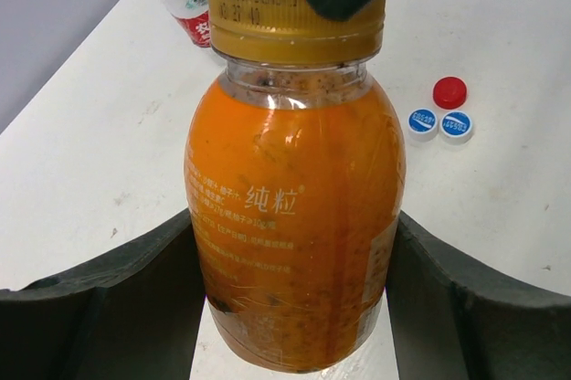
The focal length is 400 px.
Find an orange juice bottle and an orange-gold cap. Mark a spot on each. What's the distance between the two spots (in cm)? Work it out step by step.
Orange juice bottle: at (291, 216), depth ≈ 8.6 cm
Orange-gold cap: at (273, 10), depth ≈ 7.2 cm
Offset across the image ≈ 3.9 cm
Depth offset = 8.6 − 7.2 = 1.4 cm
Total distance = √(offset across the image² + depth offset²) = √(3.9² + 1.4²) = 4.1 cm
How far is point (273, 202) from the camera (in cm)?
8.5
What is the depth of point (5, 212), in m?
0.491
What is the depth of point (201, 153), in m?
0.091
